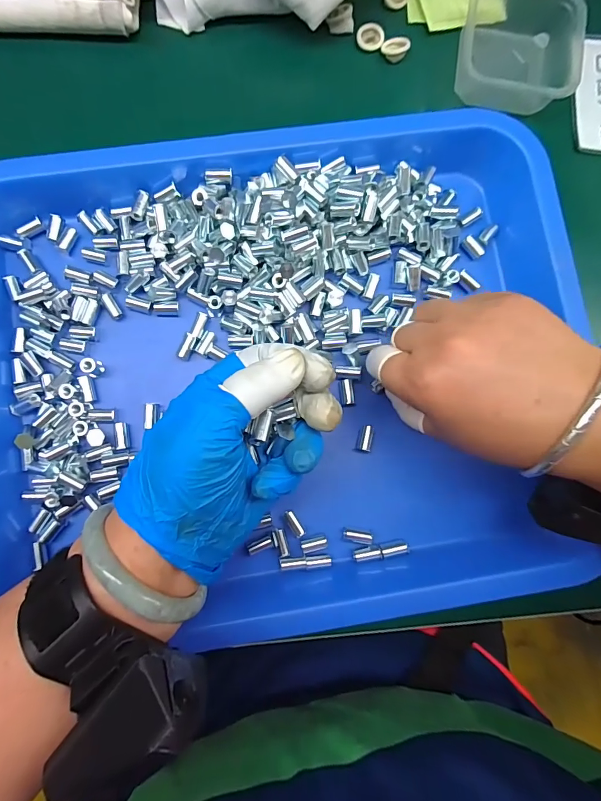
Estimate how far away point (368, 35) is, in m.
0.289
